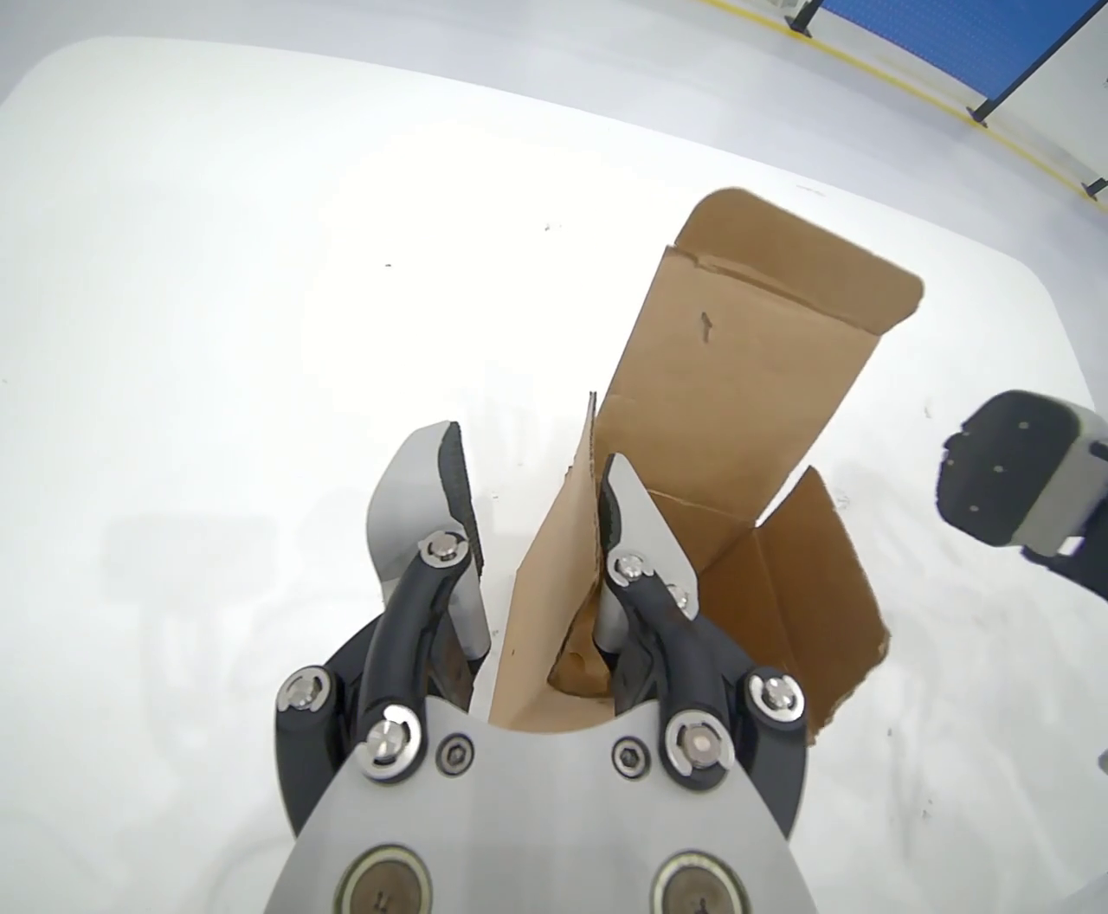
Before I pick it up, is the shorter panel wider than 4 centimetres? Nope
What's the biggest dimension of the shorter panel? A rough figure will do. 7 centimetres
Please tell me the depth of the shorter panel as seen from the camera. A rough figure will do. 12 centimetres
